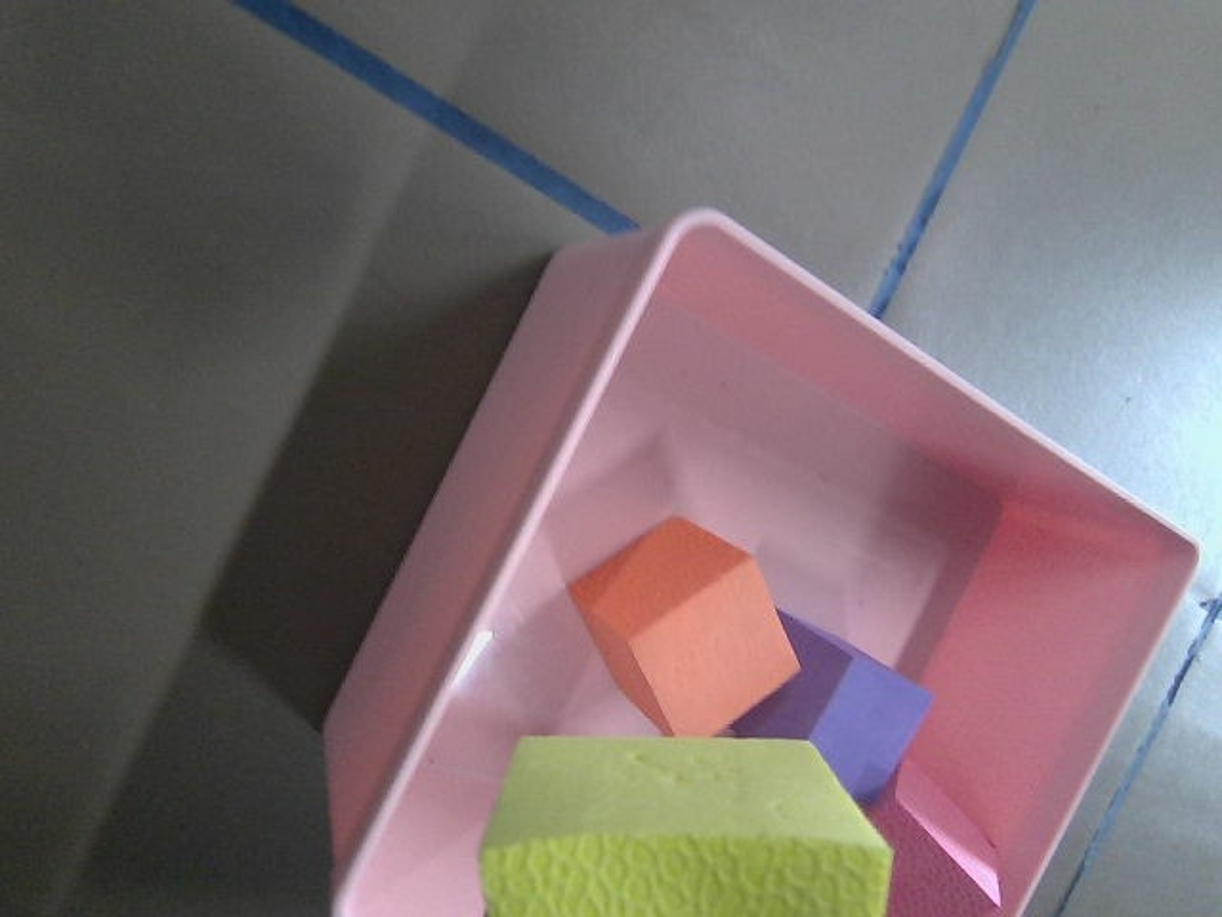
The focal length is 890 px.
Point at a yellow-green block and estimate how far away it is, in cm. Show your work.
Position in the image: (608, 826)
Opposite edges: (489, 827), (871, 827)
Apparent span = 871 - 489 = 382 px
Physical span ≈ 5.3 cm
Distance from the camera = focal length * physical span / apparent span = 890 * 5.3 / 382 = 12.3 cm
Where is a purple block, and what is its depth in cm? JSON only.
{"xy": [846, 702], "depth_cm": 38.8}
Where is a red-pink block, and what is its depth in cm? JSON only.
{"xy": [944, 874], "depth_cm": 38.7}
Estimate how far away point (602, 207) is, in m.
0.35
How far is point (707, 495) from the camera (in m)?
0.40
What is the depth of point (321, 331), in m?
0.31
